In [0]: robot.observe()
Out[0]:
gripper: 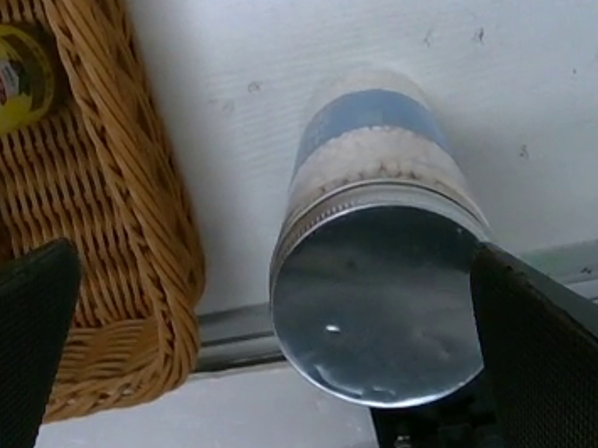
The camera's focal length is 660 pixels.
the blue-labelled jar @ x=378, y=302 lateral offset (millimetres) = 25 to the right
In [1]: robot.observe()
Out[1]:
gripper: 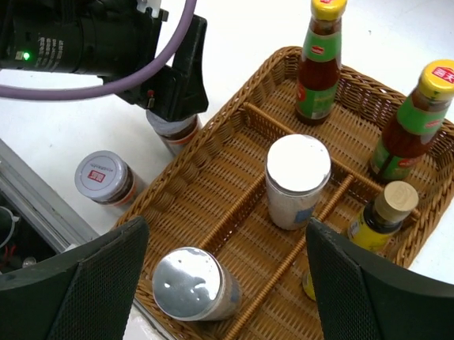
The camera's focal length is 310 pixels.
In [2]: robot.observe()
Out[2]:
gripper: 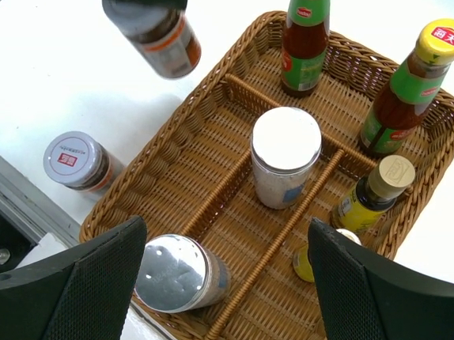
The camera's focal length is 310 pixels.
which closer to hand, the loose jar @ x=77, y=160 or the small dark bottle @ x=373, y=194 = small dark bottle
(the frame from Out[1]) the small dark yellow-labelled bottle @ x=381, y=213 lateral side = right
